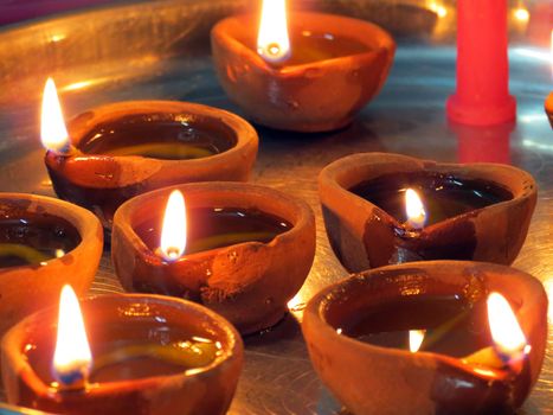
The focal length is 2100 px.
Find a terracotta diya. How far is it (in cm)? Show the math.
Location: (425, 212)
Edge pixels: (323, 208), (532, 212)
Size in pixels = √((532 − 323)² + (212 − 208)²) = 209 px
Physical size ≈ 6.2 cm
Depth = focal length × physical size / size in pixels = 2100 × 6.2 / 209 = 62.3 cm
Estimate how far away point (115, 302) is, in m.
0.567
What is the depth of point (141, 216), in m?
0.622
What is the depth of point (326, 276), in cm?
64.6
